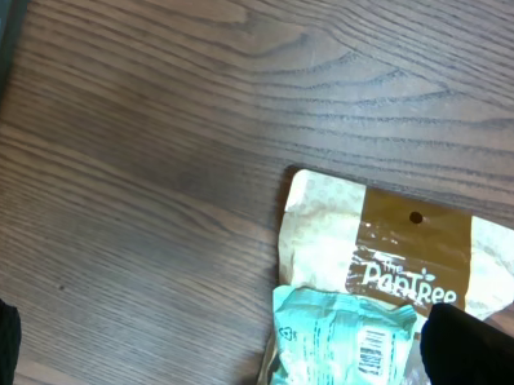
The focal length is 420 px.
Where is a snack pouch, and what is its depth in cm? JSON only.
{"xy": [389, 248], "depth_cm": 24.3}
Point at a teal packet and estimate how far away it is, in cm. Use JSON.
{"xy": [344, 339], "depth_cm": 23.6}
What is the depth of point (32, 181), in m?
0.283
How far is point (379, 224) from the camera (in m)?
0.246
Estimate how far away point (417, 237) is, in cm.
24.5
